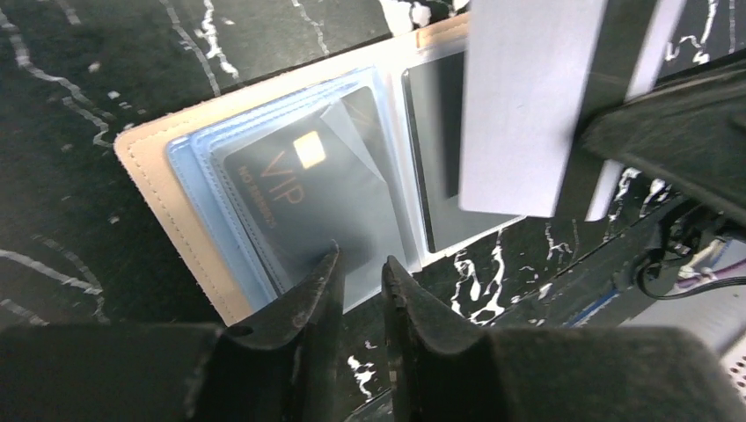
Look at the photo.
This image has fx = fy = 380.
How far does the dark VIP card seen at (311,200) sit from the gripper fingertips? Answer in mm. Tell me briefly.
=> 31 millimetres, roughly.
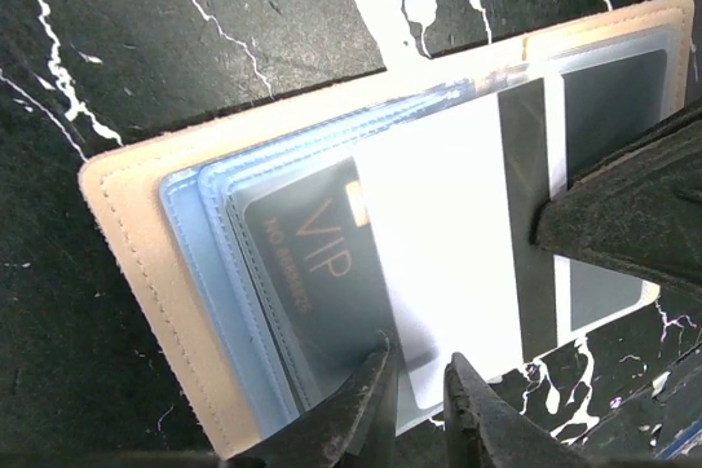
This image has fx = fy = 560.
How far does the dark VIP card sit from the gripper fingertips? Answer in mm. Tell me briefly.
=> 49 millimetres, roughly.
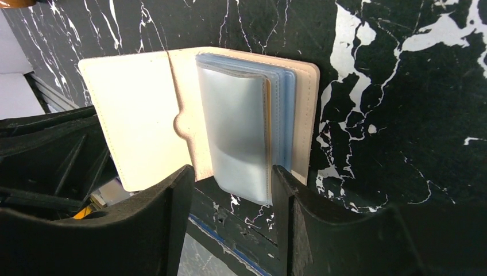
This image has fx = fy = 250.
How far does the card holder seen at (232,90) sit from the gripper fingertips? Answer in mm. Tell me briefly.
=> 47 millimetres, roughly.
